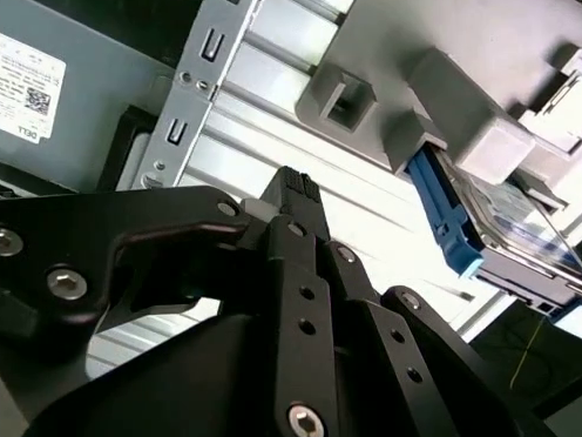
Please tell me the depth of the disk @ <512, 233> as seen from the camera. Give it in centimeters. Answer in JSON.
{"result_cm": 26.8}
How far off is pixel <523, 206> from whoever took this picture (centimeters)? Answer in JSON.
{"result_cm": 32.4}
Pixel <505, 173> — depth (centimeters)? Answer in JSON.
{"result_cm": 22.8}
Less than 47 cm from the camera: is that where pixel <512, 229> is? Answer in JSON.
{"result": true}
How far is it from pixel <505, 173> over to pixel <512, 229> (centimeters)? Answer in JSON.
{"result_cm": 5.8}
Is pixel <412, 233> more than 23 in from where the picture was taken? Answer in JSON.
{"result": false}
